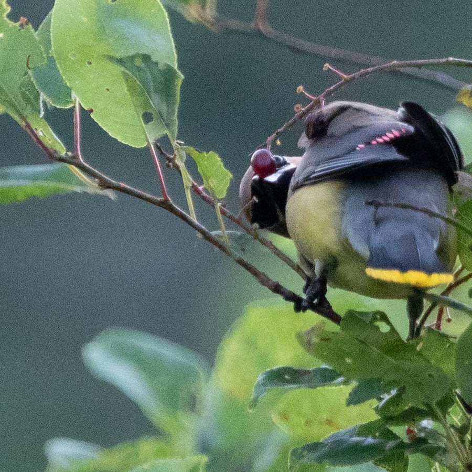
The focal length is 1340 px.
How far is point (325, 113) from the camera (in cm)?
51.8
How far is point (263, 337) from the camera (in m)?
0.472
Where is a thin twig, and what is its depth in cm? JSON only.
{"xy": [184, 218], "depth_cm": 39.6}
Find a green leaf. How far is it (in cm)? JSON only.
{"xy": [377, 356], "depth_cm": 36.1}
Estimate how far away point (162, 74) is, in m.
0.393
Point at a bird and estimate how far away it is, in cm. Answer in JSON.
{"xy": [367, 201], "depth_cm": 45.4}
